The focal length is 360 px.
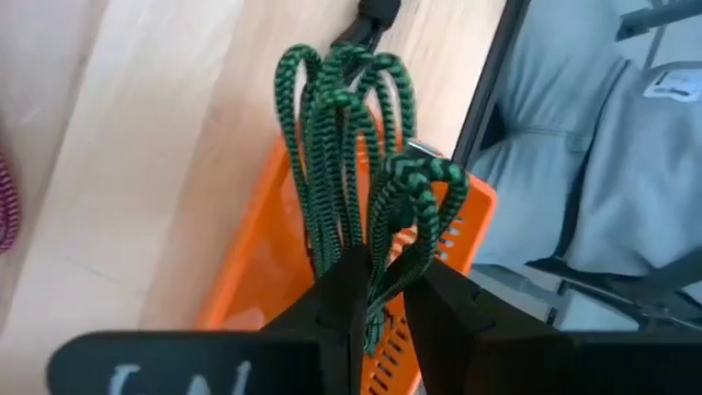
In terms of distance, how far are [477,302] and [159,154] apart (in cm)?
15.0

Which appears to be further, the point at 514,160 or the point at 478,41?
the point at 514,160

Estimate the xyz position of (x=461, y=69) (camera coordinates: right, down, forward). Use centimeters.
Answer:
(7.3, -8.9, 24.1)

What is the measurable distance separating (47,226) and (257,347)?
0.526ft

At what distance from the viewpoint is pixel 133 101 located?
151mm

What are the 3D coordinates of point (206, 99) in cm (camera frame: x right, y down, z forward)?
(-6.9, -4.7, 16.5)

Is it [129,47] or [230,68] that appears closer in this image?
[129,47]

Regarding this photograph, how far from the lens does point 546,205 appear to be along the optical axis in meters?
0.594

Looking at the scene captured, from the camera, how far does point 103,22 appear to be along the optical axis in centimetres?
14.1

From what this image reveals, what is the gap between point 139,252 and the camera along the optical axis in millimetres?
164

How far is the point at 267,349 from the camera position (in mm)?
35

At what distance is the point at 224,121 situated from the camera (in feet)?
0.562

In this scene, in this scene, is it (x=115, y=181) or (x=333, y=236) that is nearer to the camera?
(x=333, y=236)

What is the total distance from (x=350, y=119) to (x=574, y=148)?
0.603 meters

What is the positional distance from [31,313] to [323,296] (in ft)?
0.504

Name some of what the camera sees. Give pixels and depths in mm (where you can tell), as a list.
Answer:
- black frame rail (489, 76): 251 mm
- bundled green braided cable (357, 175)

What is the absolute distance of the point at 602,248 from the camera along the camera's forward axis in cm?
59.2

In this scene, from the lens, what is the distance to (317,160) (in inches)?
4.08
